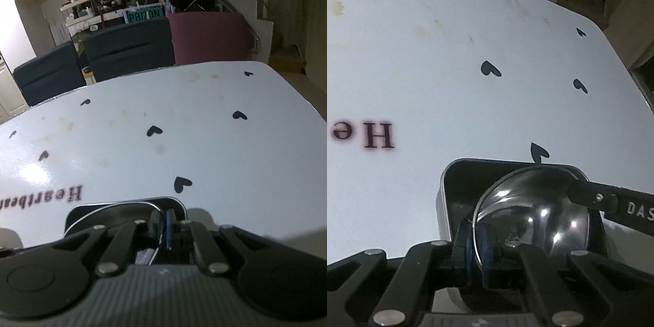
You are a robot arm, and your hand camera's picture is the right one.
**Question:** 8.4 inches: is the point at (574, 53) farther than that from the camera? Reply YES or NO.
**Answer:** YES.

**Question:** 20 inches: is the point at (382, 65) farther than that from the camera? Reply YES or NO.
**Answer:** NO.

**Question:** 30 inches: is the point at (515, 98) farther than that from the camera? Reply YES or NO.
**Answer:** NO.

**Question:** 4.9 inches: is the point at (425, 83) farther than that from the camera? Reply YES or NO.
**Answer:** YES.

